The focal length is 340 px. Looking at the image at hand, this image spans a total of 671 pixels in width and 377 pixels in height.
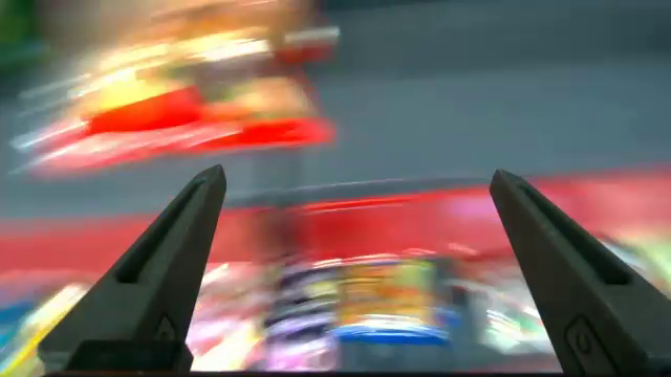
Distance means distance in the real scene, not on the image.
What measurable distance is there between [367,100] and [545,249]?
0.655 ft

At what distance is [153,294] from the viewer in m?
0.073

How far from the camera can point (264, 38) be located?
0.772ft

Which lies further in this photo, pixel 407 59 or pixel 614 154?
pixel 407 59

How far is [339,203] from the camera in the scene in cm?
20.5

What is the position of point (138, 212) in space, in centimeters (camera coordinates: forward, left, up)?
(20.8, 11.9, -1.2)

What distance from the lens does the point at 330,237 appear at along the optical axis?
0.701 feet

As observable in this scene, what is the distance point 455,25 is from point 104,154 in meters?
0.337

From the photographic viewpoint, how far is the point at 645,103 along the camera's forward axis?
0.806 ft

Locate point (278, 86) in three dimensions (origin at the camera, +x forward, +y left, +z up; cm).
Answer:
(23.2, 3.8, 7.2)

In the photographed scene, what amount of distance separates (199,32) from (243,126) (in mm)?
66

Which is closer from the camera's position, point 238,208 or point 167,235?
point 167,235

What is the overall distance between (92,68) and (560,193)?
1.079 ft

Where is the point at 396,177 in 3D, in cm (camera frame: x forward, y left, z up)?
(21.4, -3.9, 1.0)

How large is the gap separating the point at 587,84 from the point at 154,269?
32.1 cm

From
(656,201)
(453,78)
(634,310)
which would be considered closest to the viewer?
(634,310)

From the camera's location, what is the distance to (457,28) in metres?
0.342

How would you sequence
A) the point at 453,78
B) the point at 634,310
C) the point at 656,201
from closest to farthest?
the point at 634,310
the point at 656,201
the point at 453,78

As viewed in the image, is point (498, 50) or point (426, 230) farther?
point (498, 50)

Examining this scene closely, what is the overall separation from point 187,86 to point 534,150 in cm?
23.4

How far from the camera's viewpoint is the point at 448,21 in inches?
13.93

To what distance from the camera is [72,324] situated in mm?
65

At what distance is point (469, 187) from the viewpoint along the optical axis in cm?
20.5
